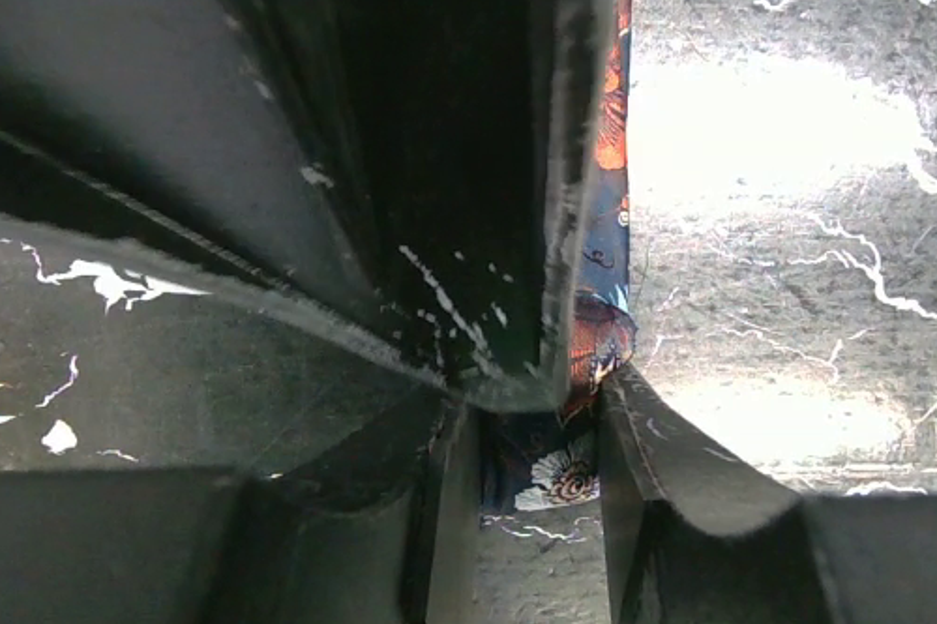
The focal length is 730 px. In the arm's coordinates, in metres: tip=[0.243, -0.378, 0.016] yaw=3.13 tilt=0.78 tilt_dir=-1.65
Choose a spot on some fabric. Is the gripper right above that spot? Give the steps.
Fabric: at (542, 467)
Spot straight below the gripper: (544, 355)
Error right in the picture ~ -0.001 m
Error up in the picture ~ -0.019 m
Picture right, in the arm's axes = (cos(yaw), sin(yaw)) = (cos(3.13), sin(3.13)) = (-1.000, 0.012)
Picture up, in the arm's axes = (-sin(yaw), cos(yaw)) = (-0.012, -1.000)
Move = error right * picture right + error up * picture up = -0.001 * (-1.000, 0.012) + (-0.019) * (-0.012, -1.000) = (0.001, 0.019) m
Goal = tip + move = (0.243, -0.378) + (0.001, 0.019) = (0.244, -0.359) m
Length of the move = sqrt(0.001**2 + 0.019**2) = 0.019 m
Lined up (within 0.02 m)? 0.019 < 0.02, so yes
